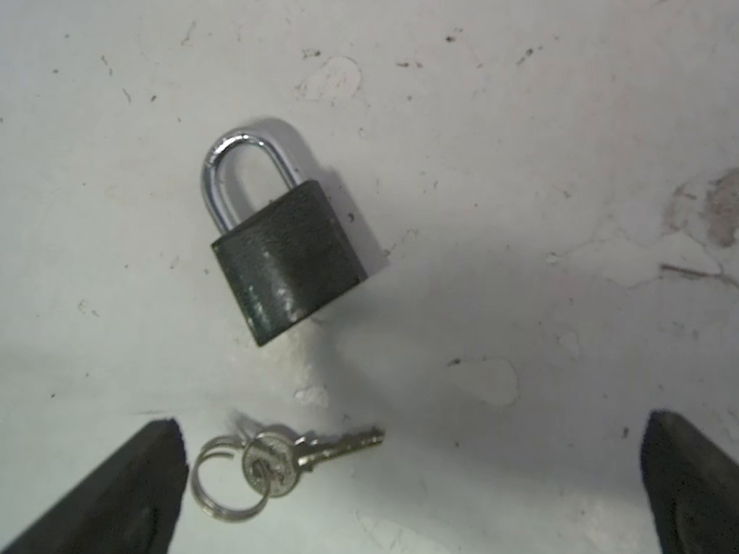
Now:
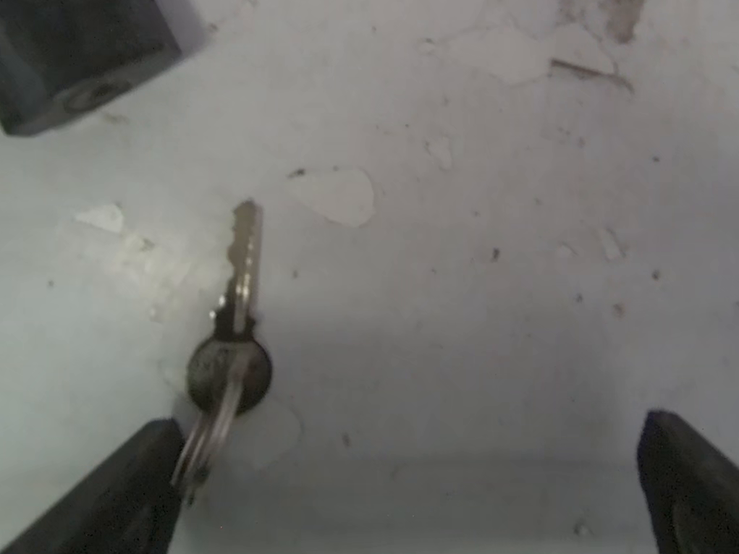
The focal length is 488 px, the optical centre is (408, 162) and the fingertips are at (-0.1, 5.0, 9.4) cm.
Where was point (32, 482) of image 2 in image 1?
out of view
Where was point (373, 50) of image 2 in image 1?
[507, 263]
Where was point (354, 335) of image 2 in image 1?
[507, 498]
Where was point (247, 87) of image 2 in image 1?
[413, 296]
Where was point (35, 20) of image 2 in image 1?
[278, 273]
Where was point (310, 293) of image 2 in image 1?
[471, 461]
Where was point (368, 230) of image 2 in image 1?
[514, 409]
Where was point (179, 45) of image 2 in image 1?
[366, 271]
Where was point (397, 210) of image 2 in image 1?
[536, 392]
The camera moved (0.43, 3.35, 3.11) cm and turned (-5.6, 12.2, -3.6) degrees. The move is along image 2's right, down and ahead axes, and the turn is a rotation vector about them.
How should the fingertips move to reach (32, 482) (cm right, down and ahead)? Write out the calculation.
Same point in image 1: out of view, so can't triangulate
Depth by eye ≈ 9.8 cm
Right of the camera ≈ -7.6 cm
Down from the camera ≈ 6.0 cm
From the fingertips = (right, down, depth) − fingertips = (-7.6, 6.0, 9.8) − (-0.1, 5.0, 9.4) = (-7.5, 1.0, 0.4) cm
If I closed now, would that point be between the fingertips? no
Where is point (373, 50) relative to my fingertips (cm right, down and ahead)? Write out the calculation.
Same point in image 1: (507, 263)
Lens distortion: small, but non-square pixels can throw off triangulation
Depth by eye ≈ 9.8 cm
Right of the camera = (x − centre x) × depth ÷ focal length = (373 − 408) × 9.8 ÷ 488 = -0.7 cm
Down from the camera = (y − centre y) × depth ÷ focal length = (50 − 162) × 9.8 ÷ 488 = -2.2 cm
From the fingertips = (right, down, depth) − fingertips = (-0.7, -2.2, 9.8) − (-0.1, 5.0, 9.4) = (-0.6, -7.2, 0.4) cm
If I closed now, would that point be between the fingertips? no
